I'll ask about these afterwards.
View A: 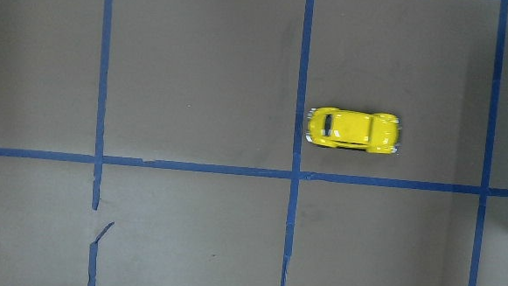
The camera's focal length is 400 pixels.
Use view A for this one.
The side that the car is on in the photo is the right.
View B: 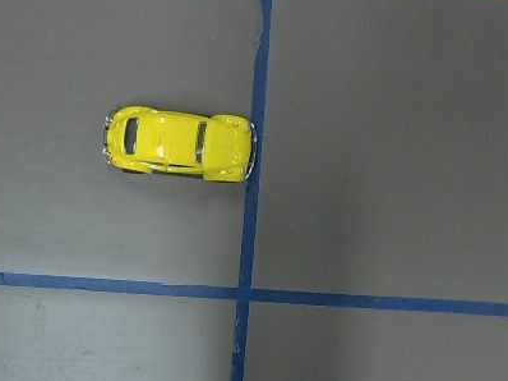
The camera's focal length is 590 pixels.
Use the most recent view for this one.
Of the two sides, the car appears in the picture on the left.
